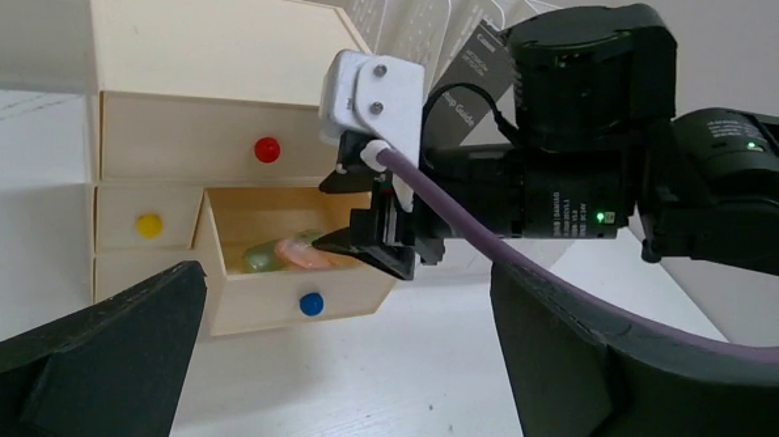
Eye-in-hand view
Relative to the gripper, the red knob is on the left.
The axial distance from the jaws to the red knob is 19 centimetres.
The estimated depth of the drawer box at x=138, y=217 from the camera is 39 centimetres.
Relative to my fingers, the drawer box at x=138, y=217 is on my left.
